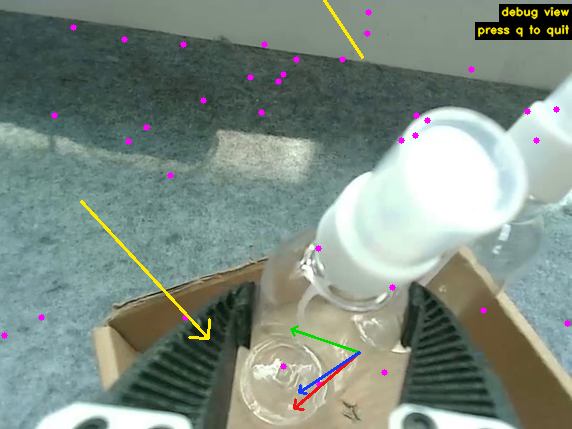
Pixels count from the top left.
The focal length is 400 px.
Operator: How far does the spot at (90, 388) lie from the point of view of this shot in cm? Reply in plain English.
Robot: Maybe 16.4 cm.
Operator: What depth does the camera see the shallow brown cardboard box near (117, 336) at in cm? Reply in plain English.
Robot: About 14.4 cm from the camera.
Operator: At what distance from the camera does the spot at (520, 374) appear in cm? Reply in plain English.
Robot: It's roughly 16.5 cm from the lens.
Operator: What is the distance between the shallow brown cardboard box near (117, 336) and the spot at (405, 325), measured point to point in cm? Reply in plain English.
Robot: Somewhere around 10.1 cm.
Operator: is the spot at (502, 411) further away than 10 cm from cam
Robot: no
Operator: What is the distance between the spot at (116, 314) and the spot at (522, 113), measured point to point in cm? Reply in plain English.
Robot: 31.5 cm or so.
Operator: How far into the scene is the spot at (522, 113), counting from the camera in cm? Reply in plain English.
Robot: 31.4 cm from the camera.
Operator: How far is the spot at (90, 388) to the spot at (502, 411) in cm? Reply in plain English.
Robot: About 15.5 cm.
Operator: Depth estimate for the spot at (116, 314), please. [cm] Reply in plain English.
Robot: Estimated at 14.3 cm.
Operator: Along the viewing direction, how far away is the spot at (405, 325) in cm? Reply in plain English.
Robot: Roughly 10.6 cm.
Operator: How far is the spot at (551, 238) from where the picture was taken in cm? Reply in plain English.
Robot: About 24.7 cm from the camera.
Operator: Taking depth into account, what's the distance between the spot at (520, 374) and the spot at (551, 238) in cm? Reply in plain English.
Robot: 11.7 cm
